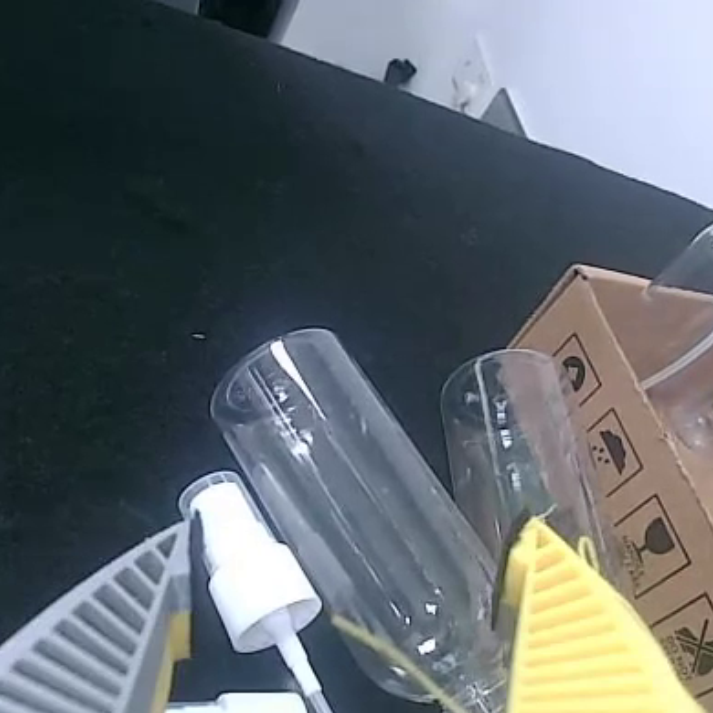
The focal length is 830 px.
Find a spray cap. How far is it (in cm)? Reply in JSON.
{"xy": [266, 598], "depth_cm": 18.6}
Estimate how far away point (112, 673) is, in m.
0.100
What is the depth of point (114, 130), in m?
0.299
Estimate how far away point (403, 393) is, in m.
0.277
